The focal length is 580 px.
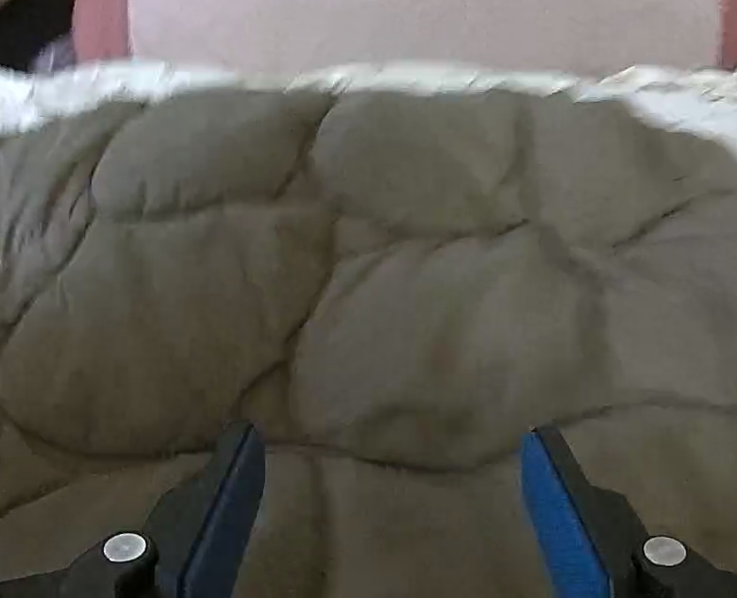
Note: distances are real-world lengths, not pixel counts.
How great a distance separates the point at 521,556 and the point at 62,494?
11.7cm

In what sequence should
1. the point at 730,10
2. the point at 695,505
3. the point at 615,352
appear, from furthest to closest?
the point at 730,10 → the point at 615,352 → the point at 695,505

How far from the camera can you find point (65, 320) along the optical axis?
168mm

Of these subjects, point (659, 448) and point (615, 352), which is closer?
point (659, 448)

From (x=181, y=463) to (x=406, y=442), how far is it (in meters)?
0.059

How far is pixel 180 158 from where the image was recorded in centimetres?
22.6

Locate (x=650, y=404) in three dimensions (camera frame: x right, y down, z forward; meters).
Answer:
(0.082, 0.031, 0.154)

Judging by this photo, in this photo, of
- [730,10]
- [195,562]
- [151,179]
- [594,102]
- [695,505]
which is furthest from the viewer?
[730,10]

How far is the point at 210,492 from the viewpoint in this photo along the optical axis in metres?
0.089

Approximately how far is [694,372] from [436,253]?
0.313ft

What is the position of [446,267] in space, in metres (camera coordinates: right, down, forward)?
(0.026, -0.010, 0.189)

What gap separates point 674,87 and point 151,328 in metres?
0.564

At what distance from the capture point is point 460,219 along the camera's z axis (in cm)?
22.0

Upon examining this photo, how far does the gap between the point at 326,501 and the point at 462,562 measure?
3.6cm

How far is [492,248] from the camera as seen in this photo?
19.9cm

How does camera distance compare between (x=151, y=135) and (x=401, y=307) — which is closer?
(x=401, y=307)

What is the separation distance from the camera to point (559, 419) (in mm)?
151

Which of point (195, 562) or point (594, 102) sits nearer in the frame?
point (195, 562)

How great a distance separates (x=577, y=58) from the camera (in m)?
0.531

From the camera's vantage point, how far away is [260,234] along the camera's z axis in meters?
0.198

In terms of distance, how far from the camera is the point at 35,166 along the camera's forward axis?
9.31 inches

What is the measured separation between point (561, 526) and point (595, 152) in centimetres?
19.7

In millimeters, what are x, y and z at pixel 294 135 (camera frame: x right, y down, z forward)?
(-32, -69, 239)
